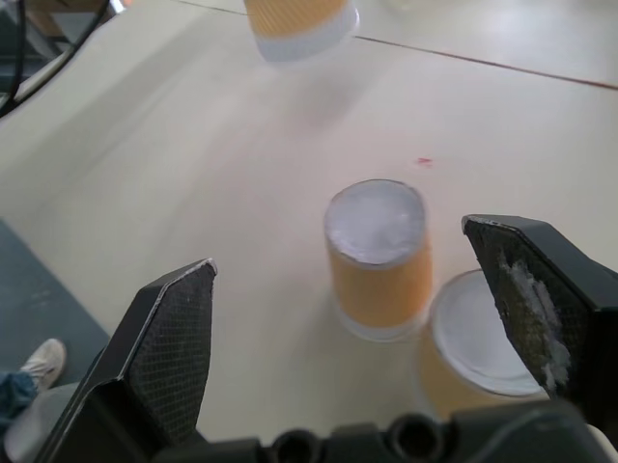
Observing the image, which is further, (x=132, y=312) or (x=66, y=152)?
(x=66, y=152)

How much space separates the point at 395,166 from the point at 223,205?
15.1 cm

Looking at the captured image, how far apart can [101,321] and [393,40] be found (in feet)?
1.343

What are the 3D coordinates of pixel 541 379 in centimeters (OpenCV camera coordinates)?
(4.5, 2.8, 7.2)

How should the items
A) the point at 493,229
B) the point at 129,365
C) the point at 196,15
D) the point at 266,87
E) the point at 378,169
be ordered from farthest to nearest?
the point at 196,15 > the point at 266,87 > the point at 378,169 > the point at 493,229 > the point at 129,365

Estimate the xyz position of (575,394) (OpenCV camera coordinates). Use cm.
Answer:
(4.6, 2.8, 6.4)

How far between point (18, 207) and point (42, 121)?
141 millimetres

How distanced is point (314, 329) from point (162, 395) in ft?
0.623

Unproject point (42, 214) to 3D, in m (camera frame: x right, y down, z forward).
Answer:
(-0.254, -0.016, 0.364)

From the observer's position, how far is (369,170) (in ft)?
1.066

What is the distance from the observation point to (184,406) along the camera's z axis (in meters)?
0.073

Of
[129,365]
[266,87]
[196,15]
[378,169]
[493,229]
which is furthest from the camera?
[196,15]

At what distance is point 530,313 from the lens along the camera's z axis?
73 millimetres

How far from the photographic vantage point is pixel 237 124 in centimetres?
39.5

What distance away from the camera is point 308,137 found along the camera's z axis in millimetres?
364

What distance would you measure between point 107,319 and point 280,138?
219 millimetres

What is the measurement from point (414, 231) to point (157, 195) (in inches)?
10.12

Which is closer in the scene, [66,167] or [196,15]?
[66,167]

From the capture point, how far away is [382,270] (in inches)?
7.18

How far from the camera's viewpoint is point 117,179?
0.376m

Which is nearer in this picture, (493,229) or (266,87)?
(493,229)

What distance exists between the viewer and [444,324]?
0.509ft

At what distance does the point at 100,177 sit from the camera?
38.3 centimetres
